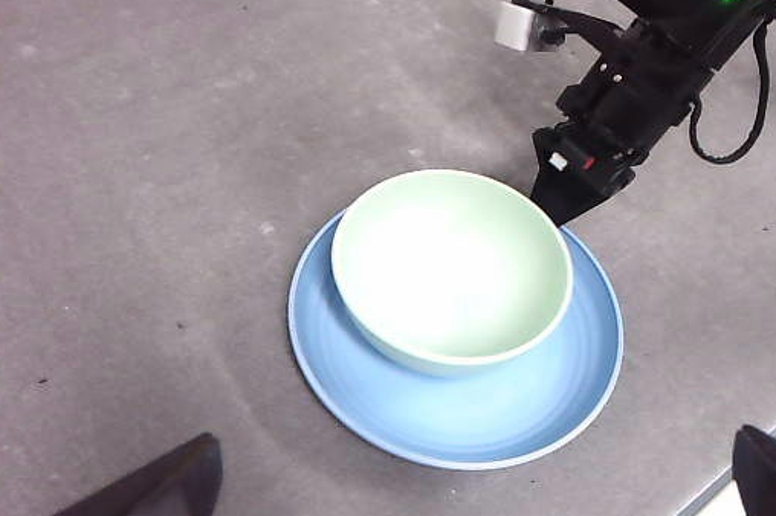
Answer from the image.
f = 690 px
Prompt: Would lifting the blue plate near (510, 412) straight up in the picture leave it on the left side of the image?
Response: No

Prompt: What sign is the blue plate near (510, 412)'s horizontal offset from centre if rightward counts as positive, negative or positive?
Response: Positive

